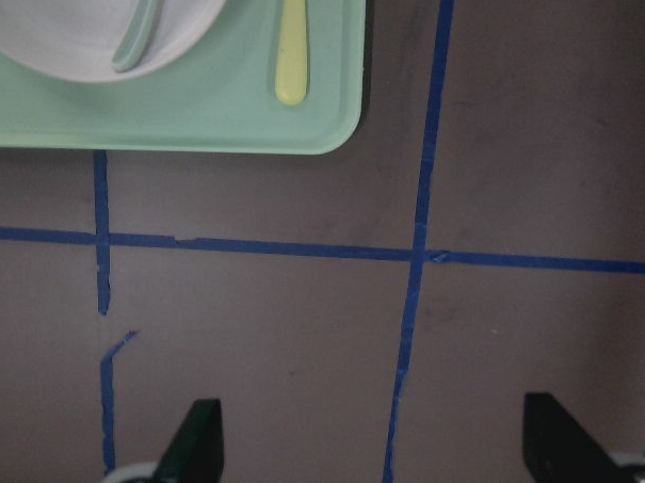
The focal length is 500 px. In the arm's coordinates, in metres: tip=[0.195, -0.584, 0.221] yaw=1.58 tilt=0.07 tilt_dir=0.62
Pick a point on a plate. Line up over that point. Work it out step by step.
Plate: at (57, 21)
Going straight down, the gripper lands at: (337, 255)
Offset right in the picture ≈ -0.188 m
Offset up in the picture ≈ 0.172 m
Picture right, in the arm's axes = (cos(yaw), sin(yaw)) = (cos(1.58), sin(1.58)) = (-0.009, 1.000)
Picture up, in the arm's axes = (-sin(yaw), cos(yaw)) = (-1.000, -0.009)
Move = offset right × picture right + offset up × picture up = -0.188 × (-0.009, 1.000) + 0.172 × (-1.000, -0.009) = (-0.170, -0.190) m
Target = tip + move = (0.195, -0.584) + (-0.170, -0.190) = (0.025, -0.774) m
Length of the move = √((-0.170)² + (-0.190)²) = 0.255 m
Lined up to begin with (within 0.02 m)? 0.255 ≥ 0.02, so no
